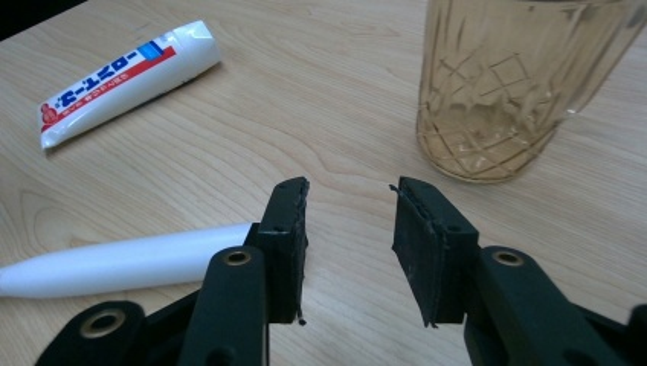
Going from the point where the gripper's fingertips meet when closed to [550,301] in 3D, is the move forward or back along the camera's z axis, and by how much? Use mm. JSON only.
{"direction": "back", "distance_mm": 55}

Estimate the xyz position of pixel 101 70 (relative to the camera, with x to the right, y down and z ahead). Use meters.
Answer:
(-0.175, -0.089, 0.261)

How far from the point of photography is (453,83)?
152 mm

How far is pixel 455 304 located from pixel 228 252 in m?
0.053

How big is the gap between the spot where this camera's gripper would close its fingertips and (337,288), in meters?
0.064

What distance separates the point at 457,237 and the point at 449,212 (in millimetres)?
10

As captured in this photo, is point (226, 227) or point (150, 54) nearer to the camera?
point (226, 227)

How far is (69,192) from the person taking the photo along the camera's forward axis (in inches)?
8.68

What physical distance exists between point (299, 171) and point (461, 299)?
5.64 inches

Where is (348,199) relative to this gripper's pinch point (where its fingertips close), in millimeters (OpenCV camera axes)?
(6, 3, 78)

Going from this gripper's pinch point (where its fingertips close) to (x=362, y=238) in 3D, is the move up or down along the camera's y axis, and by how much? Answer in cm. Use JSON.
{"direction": "down", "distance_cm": 2.3}

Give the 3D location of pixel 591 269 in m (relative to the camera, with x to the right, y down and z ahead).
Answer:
(0.123, 0.040, 0.150)

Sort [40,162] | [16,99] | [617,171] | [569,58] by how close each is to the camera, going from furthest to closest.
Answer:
[16,99] → [40,162] → [617,171] → [569,58]

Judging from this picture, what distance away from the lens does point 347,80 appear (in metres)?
0.260

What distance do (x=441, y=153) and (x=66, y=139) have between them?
26.7 cm

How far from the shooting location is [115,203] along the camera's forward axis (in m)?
0.209

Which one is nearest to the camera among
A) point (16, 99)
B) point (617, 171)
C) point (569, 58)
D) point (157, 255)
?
point (569, 58)

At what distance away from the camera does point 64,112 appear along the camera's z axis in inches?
9.68

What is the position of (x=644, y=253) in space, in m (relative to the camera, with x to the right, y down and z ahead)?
(0.148, 0.033, 0.152)

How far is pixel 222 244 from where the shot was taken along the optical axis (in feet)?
0.510

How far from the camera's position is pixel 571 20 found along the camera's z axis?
0.119 meters

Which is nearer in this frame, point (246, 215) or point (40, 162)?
point (246, 215)

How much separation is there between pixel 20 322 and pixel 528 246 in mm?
256

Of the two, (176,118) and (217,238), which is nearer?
(217,238)

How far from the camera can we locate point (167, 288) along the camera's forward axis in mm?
169

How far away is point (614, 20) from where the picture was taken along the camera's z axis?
12.3 centimetres

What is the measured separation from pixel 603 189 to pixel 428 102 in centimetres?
10.4
